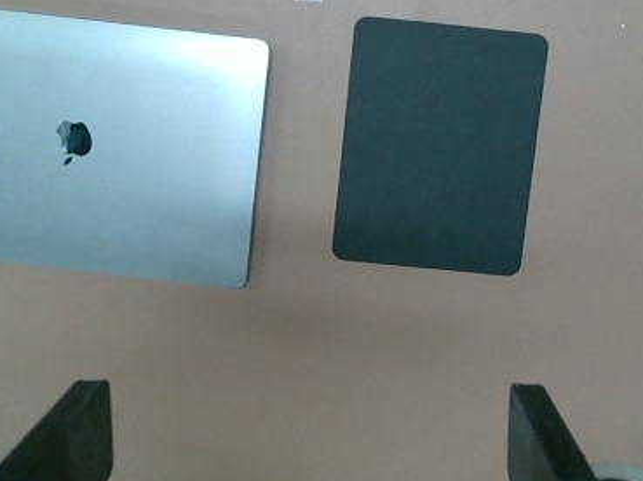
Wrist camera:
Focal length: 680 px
I'd like to know the width of the flat black mat. (in centimetres) A rough figure will do. Return JSON.
=> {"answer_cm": 16}
What distance separates the flat black mat at (439, 147) from the closed silver laptop at (79, 147)? (in centimetres) A rough figure will do. Return JSON.
=> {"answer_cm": 30}
